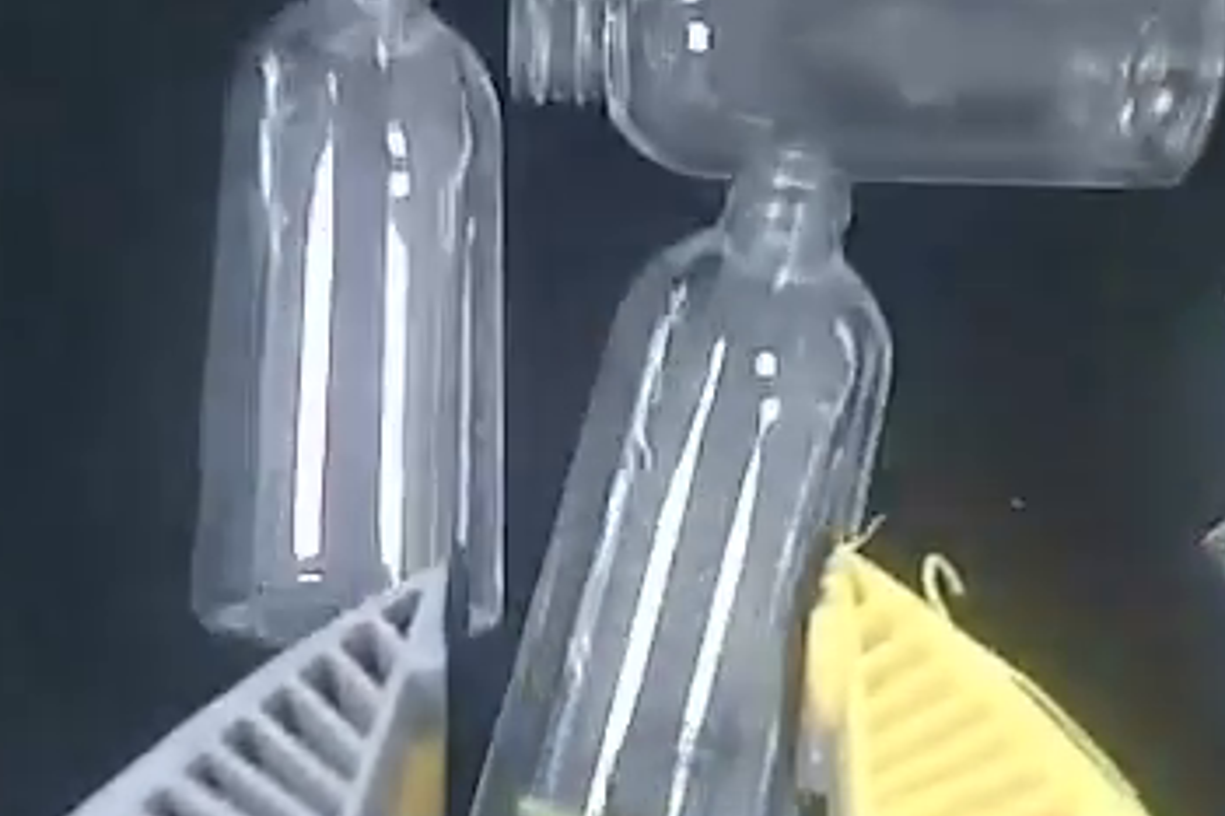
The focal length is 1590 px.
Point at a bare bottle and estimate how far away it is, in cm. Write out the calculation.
Position in the image: (351, 404)
Edge pixels: (215, 281), (498, 281)
Size in the image = 498 - 215 = 283 px
Physical size: about 4.2 cm
Depth = focal length * physical size / size in the image = 1590 * 4.2 / 283 = 23.6 cm
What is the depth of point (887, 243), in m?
0.274
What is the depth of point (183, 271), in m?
0.260
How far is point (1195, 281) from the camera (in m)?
0.275
